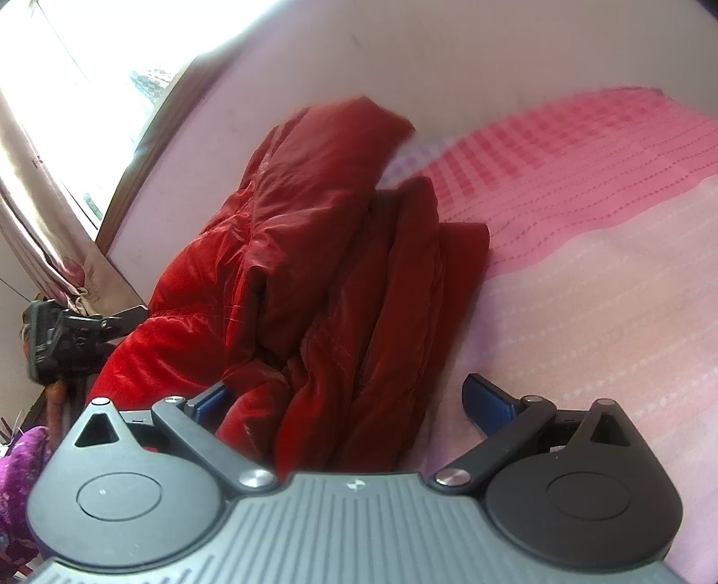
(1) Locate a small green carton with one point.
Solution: Not in frame
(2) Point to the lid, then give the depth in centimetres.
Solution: Not visible
